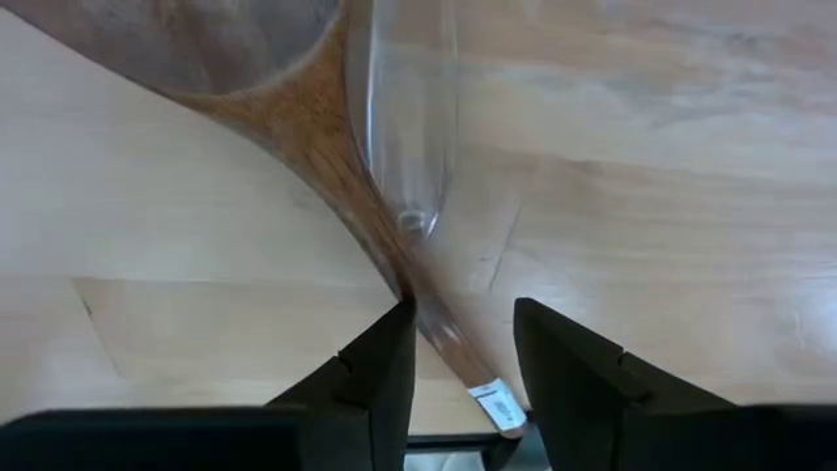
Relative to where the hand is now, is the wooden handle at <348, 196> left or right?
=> Left.
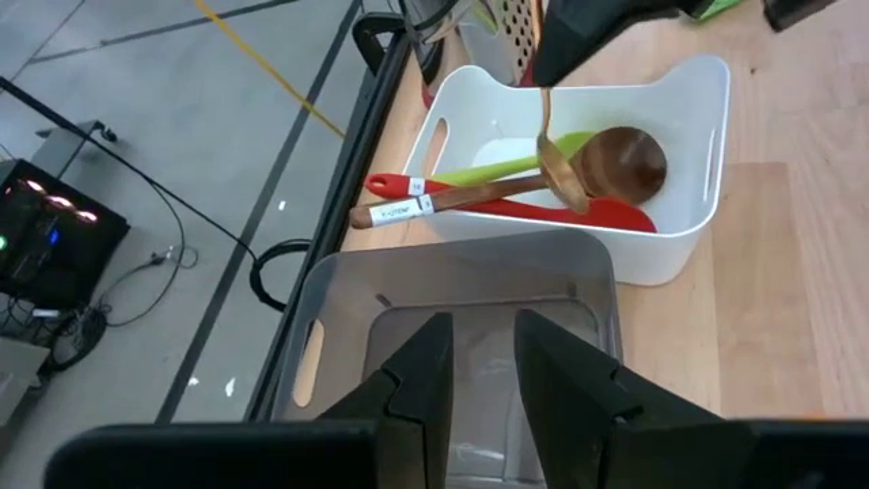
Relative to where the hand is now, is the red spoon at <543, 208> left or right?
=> Right.
